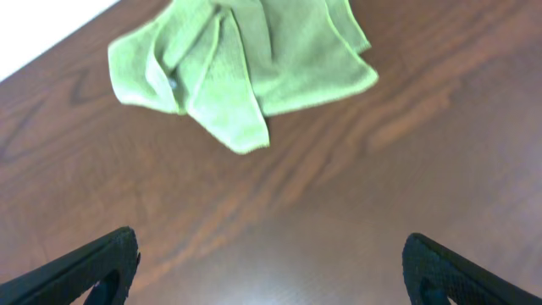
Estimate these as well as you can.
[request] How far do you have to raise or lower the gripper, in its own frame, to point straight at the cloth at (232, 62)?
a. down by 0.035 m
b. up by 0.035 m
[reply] b
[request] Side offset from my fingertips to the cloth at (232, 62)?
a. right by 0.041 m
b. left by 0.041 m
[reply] b
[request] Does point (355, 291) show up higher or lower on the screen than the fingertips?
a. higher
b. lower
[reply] b
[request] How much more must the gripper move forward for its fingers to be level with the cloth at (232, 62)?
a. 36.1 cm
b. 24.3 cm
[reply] b
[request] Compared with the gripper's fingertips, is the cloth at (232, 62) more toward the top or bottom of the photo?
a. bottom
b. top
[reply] b
